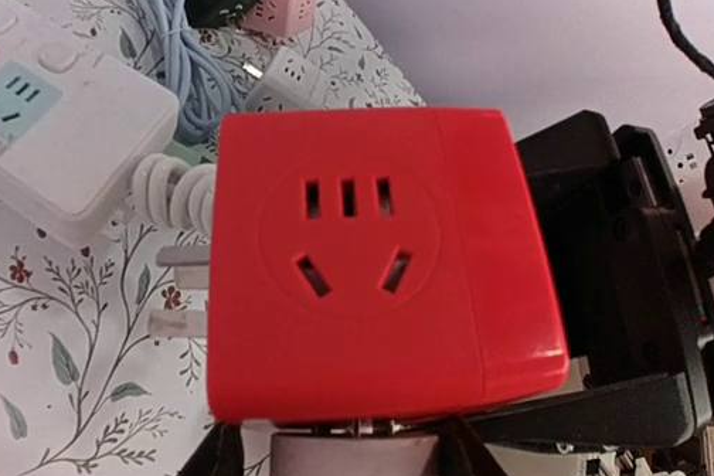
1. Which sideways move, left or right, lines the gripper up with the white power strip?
left
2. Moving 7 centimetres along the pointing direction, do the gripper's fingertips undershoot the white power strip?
Yes
